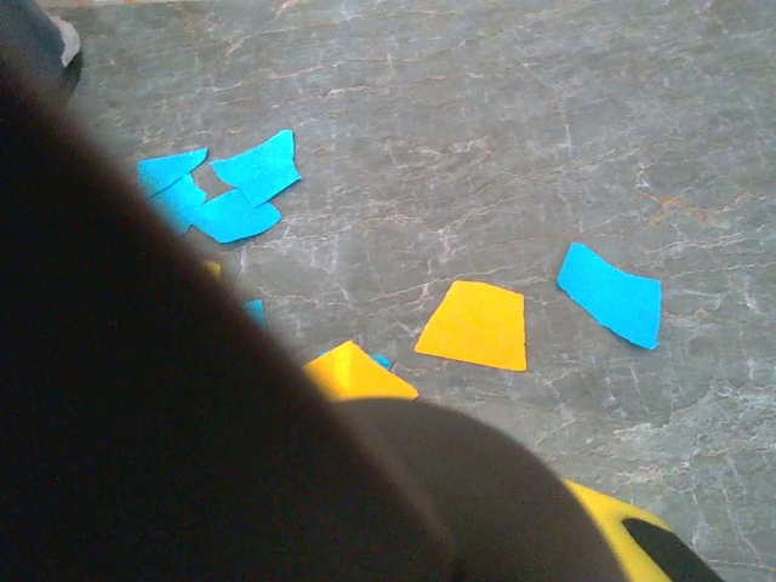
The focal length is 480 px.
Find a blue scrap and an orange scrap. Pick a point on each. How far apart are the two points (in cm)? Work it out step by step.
Blue scrap: pixel (612, 295), depth ~ 29.2 cm
Orange scrap: pixel (475, 325), depth ~ 29.7 cm
Difference across the image ~ 8.6 cm
Depth difference = 29.7 - 29.2 = 0.5 cm
Straight-line distance = sqrt(difference across the image**2 + depth difference**2) = sqrt(8.6**2 + 0.5**2) = 8.6 cm
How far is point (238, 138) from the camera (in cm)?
40.9
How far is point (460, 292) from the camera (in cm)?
30.9
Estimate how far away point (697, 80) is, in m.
0.365
